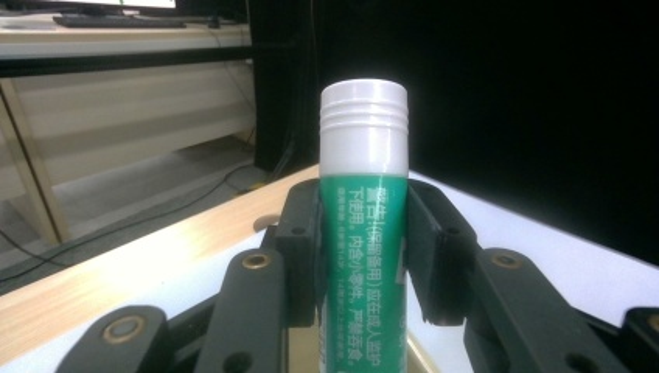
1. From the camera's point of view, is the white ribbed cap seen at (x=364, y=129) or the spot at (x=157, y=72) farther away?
the spot at (x=157, y=72)
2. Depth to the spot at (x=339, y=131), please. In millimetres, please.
93 mm
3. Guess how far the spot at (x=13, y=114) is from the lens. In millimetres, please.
1026 mm
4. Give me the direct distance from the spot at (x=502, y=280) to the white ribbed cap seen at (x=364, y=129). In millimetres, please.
49 mm
